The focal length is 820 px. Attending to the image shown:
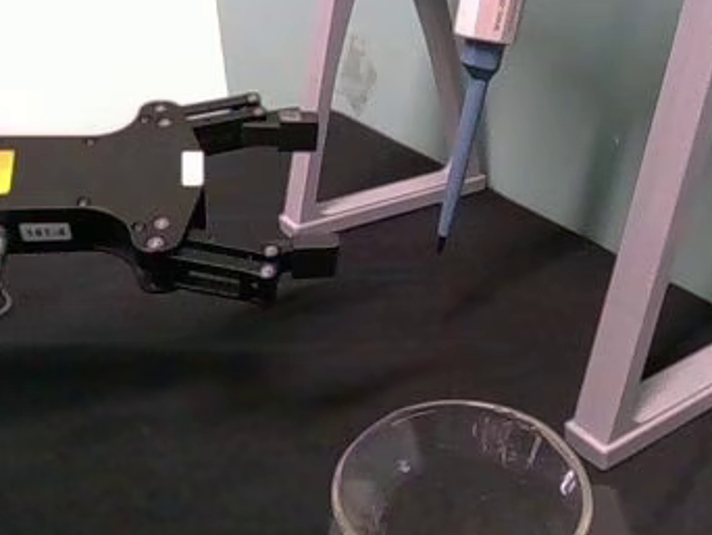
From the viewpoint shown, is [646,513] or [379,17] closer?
[646,513]

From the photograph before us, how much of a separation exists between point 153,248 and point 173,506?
0.113m

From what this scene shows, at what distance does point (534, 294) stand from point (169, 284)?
24.3cm

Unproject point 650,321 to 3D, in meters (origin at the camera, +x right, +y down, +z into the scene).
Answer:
(0.122, 0.023, 0.331)

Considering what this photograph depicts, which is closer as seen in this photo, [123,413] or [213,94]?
[123,413]

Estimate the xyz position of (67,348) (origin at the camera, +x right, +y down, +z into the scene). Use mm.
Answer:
(-155, 44, 463)

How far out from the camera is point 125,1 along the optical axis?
101.5 centimetres

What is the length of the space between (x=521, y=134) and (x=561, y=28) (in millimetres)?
89

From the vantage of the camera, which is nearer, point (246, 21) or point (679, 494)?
point (679, 494)

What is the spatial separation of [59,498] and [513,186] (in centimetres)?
38.9

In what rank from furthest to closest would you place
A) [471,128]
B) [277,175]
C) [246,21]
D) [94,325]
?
[246,21], [277,175], [94,325], [471,128]

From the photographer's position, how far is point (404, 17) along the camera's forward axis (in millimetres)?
688

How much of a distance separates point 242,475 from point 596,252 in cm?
28.8

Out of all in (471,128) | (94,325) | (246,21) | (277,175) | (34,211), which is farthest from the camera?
(246,21)

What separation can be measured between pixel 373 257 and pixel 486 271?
2.97 inches

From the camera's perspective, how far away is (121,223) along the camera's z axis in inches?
12.63

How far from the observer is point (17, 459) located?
38.4cm

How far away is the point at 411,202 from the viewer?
60.5 centimetres

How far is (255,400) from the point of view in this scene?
41.2 centimetres

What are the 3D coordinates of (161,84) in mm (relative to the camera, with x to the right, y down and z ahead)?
(-247, -236, 1077)

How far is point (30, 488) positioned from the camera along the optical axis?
1.204 ft

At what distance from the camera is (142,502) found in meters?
0.354

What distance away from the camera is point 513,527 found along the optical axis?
0.160m
